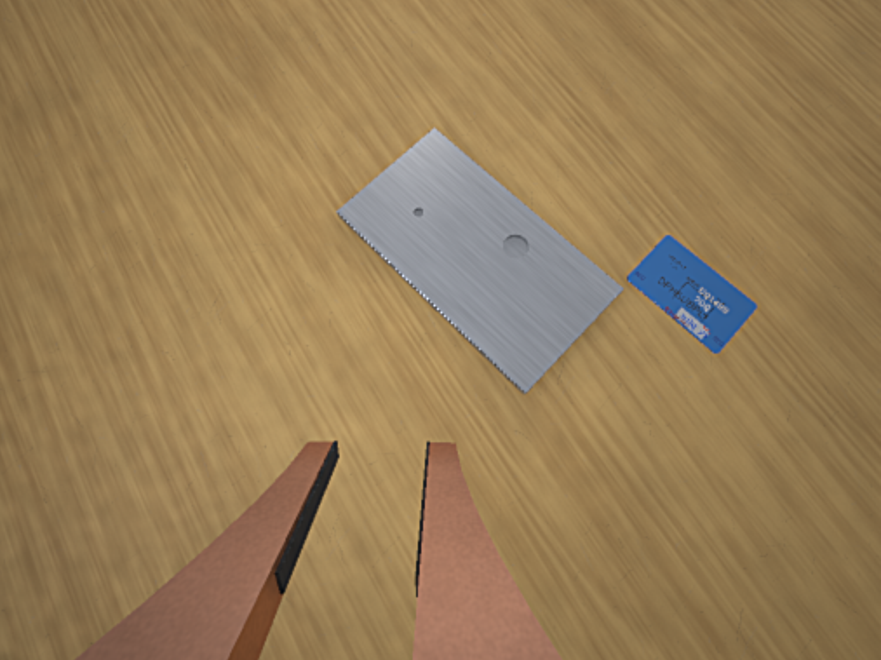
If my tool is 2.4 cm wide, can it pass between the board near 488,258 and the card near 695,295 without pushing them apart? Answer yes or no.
no
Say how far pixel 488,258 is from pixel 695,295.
around 16.2 cm
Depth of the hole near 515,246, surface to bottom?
around 0.4 cm
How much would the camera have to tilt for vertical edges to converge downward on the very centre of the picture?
around 13°
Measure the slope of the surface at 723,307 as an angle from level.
around 0°
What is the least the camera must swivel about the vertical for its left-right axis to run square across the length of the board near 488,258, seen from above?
around 47°
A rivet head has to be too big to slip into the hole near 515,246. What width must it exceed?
around 2.0 cm
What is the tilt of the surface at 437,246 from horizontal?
around 0°
